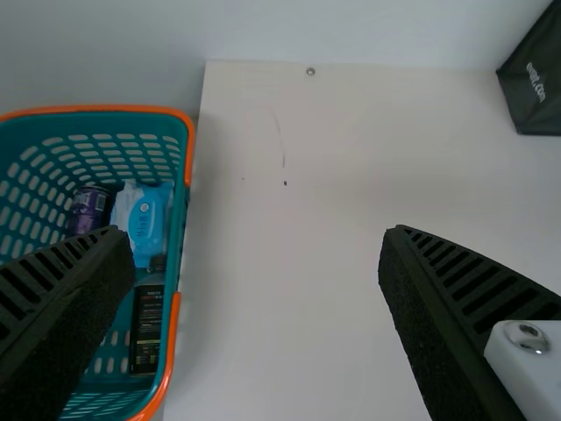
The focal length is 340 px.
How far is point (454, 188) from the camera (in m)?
0.468
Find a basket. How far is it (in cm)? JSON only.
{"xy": [182, 210], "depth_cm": 38.2}
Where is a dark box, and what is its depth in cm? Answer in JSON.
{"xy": [146, 329], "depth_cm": 45.0}
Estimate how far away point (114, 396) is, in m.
0.430
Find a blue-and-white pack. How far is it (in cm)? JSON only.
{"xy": [146, 224], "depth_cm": 49.0}
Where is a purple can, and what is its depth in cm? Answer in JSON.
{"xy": [88, 209], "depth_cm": 52.5}
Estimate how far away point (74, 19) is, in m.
0.485
